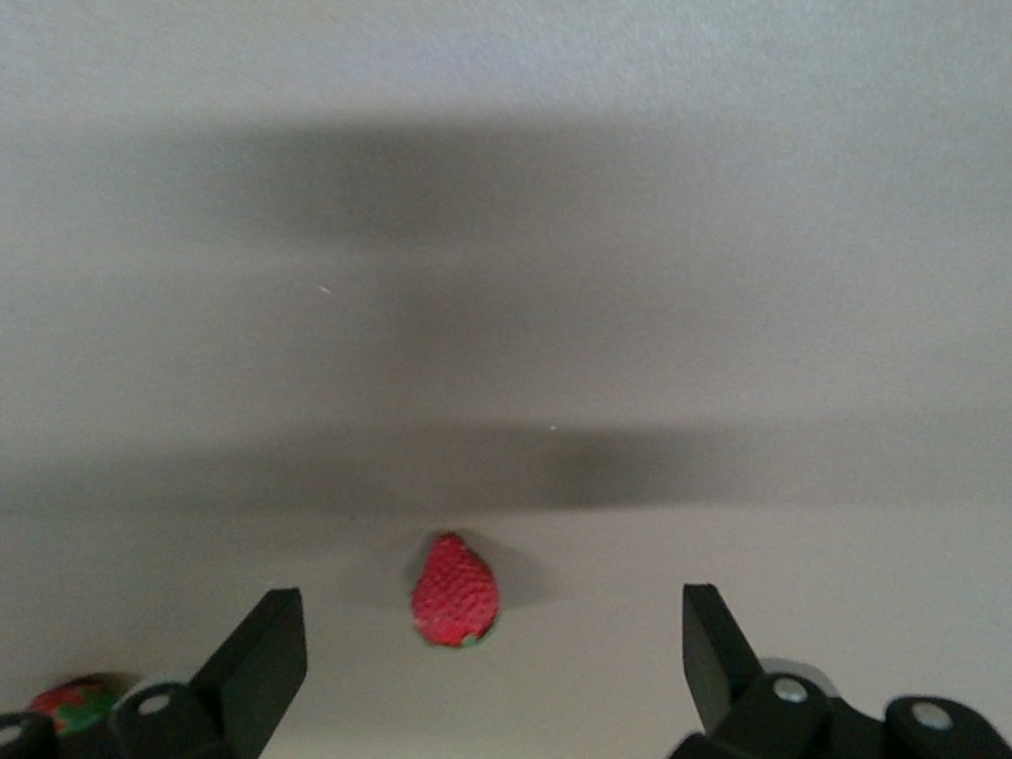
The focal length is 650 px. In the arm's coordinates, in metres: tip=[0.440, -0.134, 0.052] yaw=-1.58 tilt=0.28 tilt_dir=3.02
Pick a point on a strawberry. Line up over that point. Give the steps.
Strawberry: at (455, 590)
Where the gripper would land: (509, 467)
Gap right in the picture ≈ -0.019 m
Gap up in the picture ≈ -0.038 m
Picture right, in the arm's axes = (cos(yaw), sin(yaw)) = (cos(-1.58), sin(-1.58)) = (-0.009, -1.000)
Picture up, in the arm's axes = (-sin(yaw), cos(yaw)) = (1.000, -0.009)
Move = gap right · picture right + gap up · picture up = -0.019 · (-0.009, -1.000) + (-0.038) · (1.000, -0.009) = (-0.038, 0.019) m
Goal = tip + move = (0.440, -0.134) + (-0.038, 0.019) = (0.402, -0.115) m
Distance to move = √((-0.038)² + 0.019²) = 0.042 m
Lined up already (within 0.02 m)? 0.042 ≥ 0.02, so no
